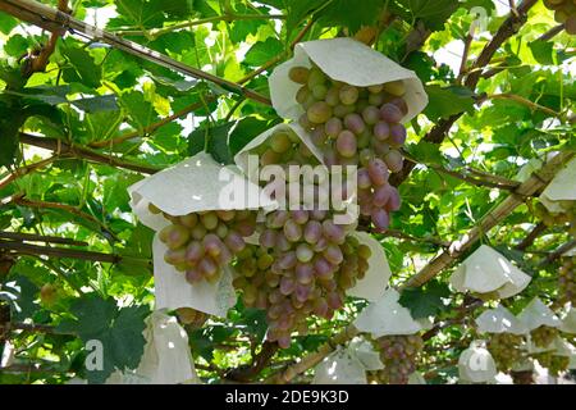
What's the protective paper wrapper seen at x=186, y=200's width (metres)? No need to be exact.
0.2 m
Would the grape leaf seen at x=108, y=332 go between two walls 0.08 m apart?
nope
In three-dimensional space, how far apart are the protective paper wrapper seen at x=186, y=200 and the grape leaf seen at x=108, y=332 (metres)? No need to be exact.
0.5 m
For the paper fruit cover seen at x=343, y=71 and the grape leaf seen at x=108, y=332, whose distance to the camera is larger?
the grape leaf
